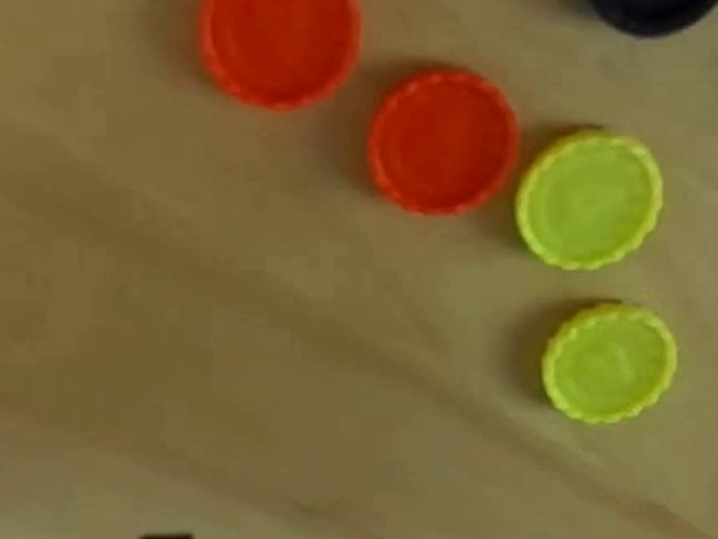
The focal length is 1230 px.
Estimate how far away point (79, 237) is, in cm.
27.3
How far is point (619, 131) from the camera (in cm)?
26.6
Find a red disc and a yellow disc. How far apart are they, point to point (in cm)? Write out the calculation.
Red disc: at (447, 121), depth ≈ 25.8 cm
Yellow disc: at (596, 188), depth ≈ 27.0 cm
Gap across the image ≈ 3.6 cm
Depth gap = 27.0 − 25.8 = 1.2 cm
Total distance = √(gap across the image² + depth gap²) = √(3.6² + 1.2²) = 3.8 cm
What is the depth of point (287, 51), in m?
0.246
